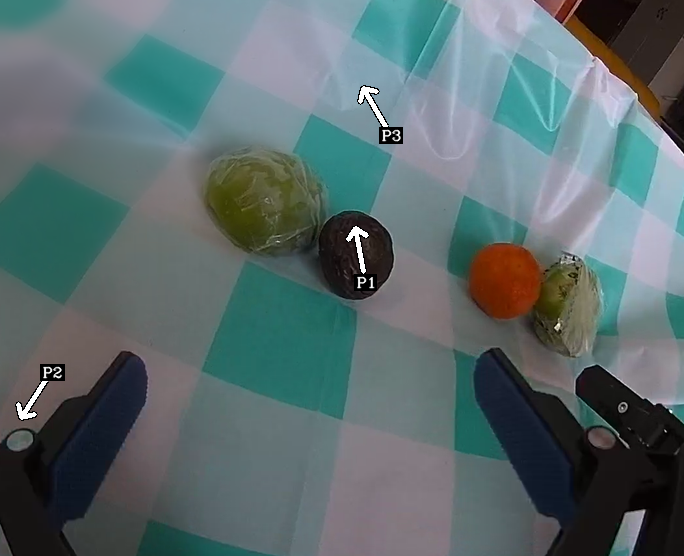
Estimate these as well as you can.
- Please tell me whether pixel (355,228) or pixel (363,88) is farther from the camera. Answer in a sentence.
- Given pixel (355,228) and pixel (363,88), the farther one from the lens is pixel (363,88).
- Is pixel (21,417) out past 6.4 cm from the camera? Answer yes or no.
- Yes.
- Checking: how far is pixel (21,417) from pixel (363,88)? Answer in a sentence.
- The segment joining pixel (21,417) and pixel (363,88) has a length of 24.3 cm.
